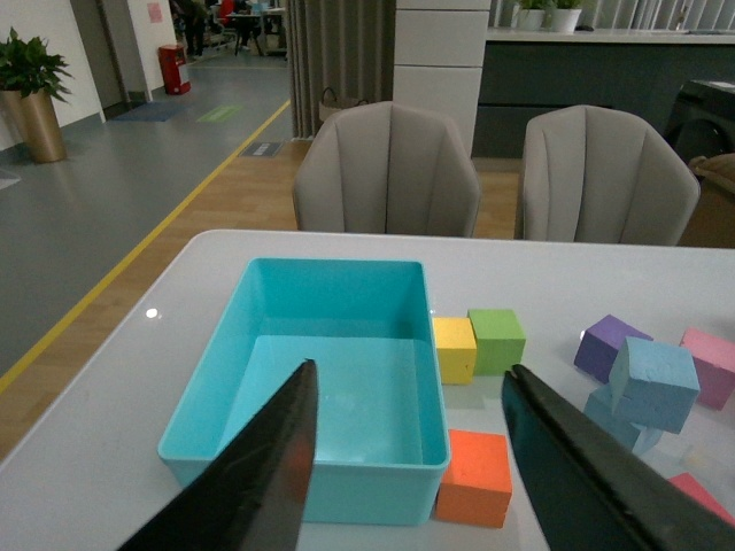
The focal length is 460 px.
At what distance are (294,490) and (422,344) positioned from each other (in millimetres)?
486

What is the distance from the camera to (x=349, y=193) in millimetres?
1022

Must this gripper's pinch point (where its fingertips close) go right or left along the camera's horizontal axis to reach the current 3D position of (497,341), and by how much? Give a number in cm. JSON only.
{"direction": "right", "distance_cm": 14.9}

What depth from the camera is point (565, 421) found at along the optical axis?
78 millimetres

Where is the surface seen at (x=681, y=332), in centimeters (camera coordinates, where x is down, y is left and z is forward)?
(7.6, -46.8, 67.5)

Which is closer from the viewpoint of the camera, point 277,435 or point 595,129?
point 277,435

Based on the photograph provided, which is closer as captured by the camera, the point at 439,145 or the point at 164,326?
the point at 164,326

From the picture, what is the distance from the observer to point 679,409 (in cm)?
42.6

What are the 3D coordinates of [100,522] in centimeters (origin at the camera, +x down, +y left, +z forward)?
(22.8, 25.2, 42.9)

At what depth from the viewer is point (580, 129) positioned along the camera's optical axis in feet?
3.268

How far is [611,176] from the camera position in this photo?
1003 millimetres

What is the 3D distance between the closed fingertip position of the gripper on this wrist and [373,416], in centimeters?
45.0

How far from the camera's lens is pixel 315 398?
0.314 feet

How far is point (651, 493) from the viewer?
0.063 m

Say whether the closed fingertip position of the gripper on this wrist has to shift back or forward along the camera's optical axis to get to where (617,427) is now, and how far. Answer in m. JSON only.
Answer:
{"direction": "forward", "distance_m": 0.363}

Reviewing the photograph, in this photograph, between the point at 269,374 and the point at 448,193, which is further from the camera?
the point at 448,193

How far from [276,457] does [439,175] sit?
0.976 m

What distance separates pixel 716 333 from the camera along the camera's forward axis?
2.215ft

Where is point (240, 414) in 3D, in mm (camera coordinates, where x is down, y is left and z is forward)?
(155, 147, 532)

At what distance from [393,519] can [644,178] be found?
94.0 centimetres

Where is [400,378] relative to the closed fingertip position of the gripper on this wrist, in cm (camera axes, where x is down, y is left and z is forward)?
(10.1, -3.3, 48.2)

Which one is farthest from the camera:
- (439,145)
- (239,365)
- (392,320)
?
(439,145)

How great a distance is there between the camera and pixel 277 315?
2.229ft

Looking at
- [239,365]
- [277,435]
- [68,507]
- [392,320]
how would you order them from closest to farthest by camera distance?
[277,435] < [68,507] < [239,365] < [392,320]

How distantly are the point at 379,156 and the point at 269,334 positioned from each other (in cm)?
51.9

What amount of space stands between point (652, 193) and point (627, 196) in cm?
5.0

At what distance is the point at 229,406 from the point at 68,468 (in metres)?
0.171
